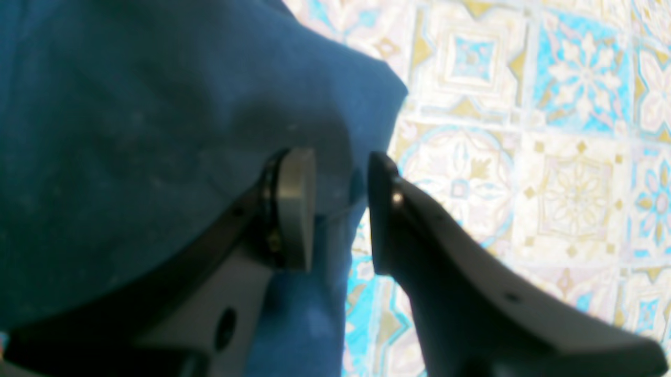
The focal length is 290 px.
- farther item, the point at <652, 201> vs the point at <100, 207>: the point at <652, 201>
- the point at <432, 136> depth: 0.189 metres
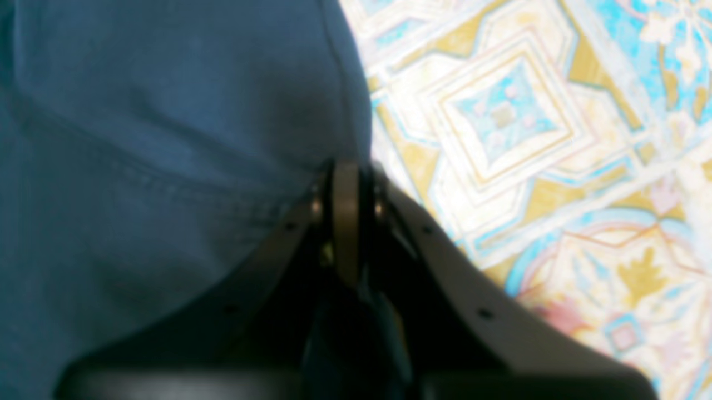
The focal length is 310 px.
- the point at <340, 70> depth: 0.120 metres
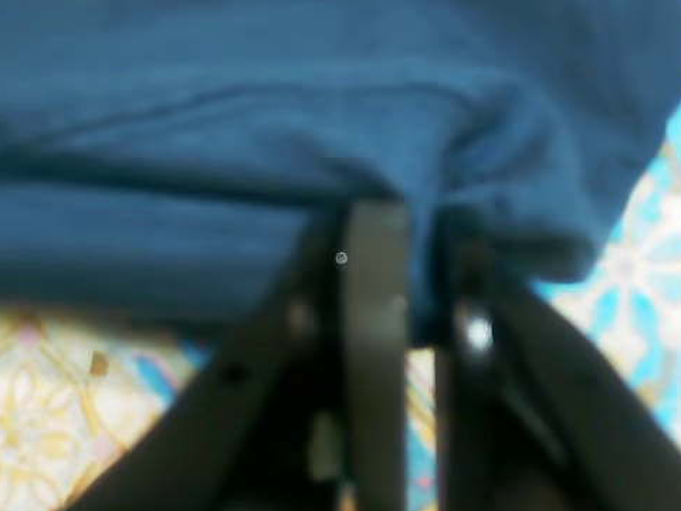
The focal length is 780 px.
- the point at <294, 317> depth: 0.093 metres
